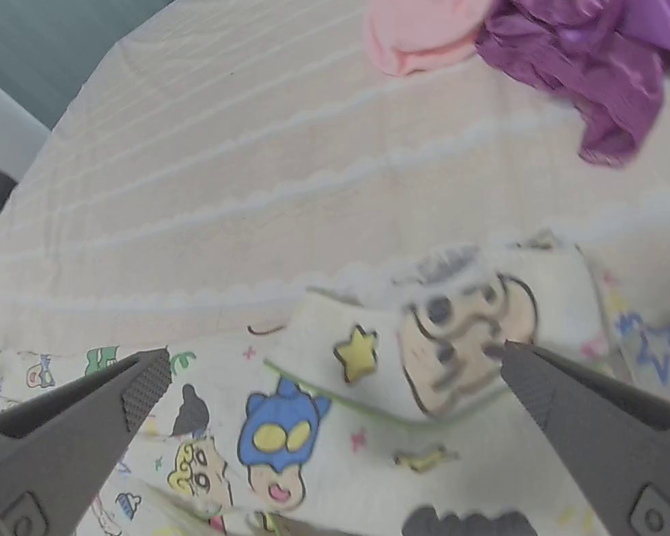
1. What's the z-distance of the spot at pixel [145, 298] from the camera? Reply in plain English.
I'd say 11.1 in.
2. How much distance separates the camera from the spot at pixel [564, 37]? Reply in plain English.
Around 6.3 in.
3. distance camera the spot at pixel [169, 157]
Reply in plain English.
14.7 in, roughly.
